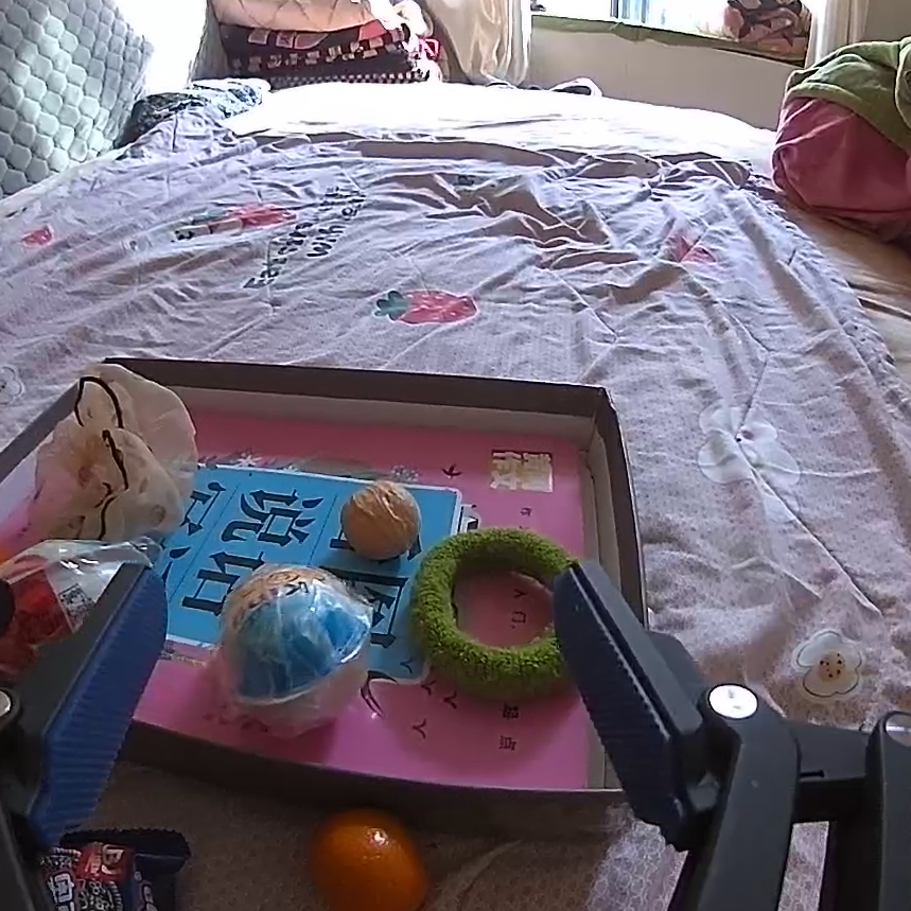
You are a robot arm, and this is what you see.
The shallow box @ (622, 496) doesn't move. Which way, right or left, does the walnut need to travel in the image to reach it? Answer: Right.
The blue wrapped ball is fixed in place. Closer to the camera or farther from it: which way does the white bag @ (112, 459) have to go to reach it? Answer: Closer.
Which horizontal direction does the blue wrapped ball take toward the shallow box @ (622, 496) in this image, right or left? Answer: Right.
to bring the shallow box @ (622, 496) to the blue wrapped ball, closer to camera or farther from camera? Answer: Closer.
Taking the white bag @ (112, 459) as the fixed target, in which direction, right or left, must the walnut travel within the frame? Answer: Left.
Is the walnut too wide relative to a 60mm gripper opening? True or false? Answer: False.
